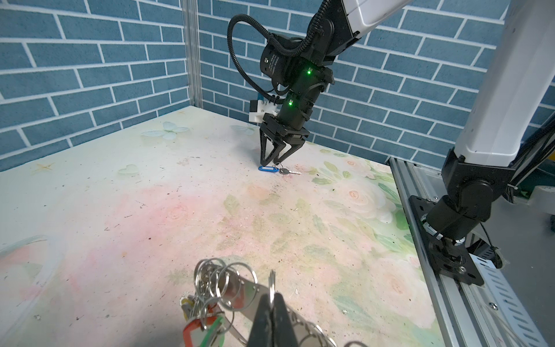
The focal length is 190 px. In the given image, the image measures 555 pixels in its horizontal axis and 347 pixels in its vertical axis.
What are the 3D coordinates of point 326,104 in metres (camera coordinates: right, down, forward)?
(0.179, -0.250, 0.614)

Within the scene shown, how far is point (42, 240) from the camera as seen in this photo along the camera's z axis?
0.257 metres

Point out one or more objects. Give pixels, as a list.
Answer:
- keyring [240,288]

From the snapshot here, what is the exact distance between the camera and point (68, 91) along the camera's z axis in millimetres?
406

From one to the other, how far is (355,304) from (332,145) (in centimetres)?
51.5

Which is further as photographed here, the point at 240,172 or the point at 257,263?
the point at 240,172

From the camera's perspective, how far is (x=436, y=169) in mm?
600

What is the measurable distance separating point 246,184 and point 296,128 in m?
0.146

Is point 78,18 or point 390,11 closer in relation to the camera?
point 390,11

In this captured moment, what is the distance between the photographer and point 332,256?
305 mm

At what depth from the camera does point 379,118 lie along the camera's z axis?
583mm

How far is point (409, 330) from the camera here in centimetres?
24.1

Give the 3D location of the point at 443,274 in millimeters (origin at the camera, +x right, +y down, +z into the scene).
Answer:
(279, 125, 310)

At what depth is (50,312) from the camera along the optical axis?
7.90 inches

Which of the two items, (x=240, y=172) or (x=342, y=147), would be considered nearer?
(x=240, y=172)

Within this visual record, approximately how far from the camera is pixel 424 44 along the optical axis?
47.3 centimetres

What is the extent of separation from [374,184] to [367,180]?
1.7 cm

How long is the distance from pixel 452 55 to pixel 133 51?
788 mm
